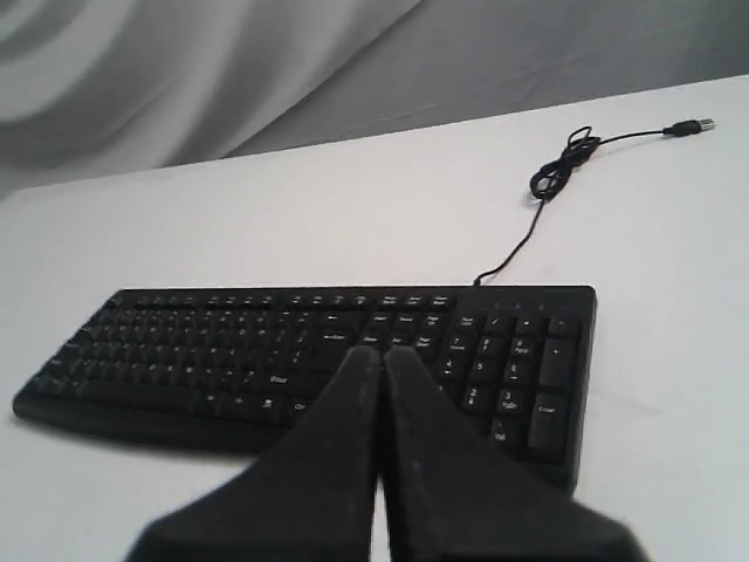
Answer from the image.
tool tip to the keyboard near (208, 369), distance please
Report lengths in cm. 31.8 centimeters.
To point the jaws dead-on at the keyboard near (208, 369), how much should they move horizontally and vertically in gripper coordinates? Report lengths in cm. 11.6 centimeters to the left; 14.4 centimeters down.
